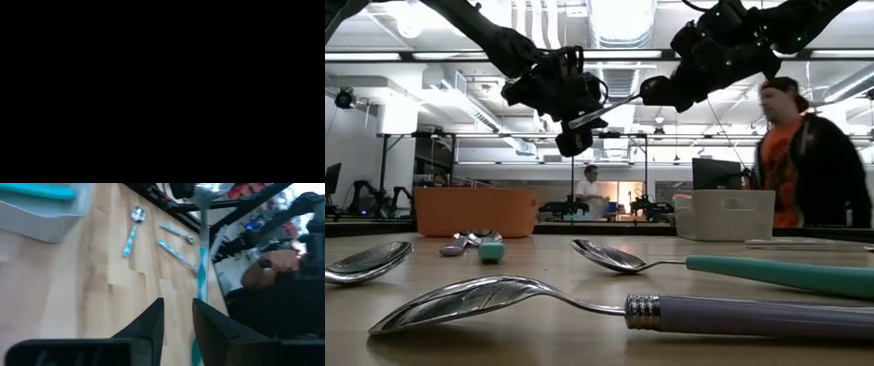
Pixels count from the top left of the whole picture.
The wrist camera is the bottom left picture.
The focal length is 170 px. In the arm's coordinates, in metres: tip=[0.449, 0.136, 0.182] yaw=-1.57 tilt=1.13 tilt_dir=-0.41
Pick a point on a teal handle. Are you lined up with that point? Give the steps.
Teal handle: at (46, 191)
Spot straight below the gripper: (84, 350)
Gap right in the picture ≈ -0.130 m
Gap up in the picture ≈ 0.203 m
Picture right, in the arm's axes = (cos(yaw), sin(yaw)) = (cos(-1.57), sin(-1.57)) = (0.001, -1.000)
Picture up, in the arm's axes = (-sin(yaw), cos(yaw)) = (1.000, 0.001)
Move = gap right × picture right + gap up × picture up = -0.130 × (0.001, -1.000) + 0.203 × (1.000, 0.001) = (0.203, 0.130) m
Target = tip + move = (0.449, 0.136) + (0.203, 0.130) = (0.652, 0.266) m
Length of the move = √(0.203² + 0.130²) = 0.241 m
Lined up (within 0.02 m)? 0.241 ≥ 0.02, so no
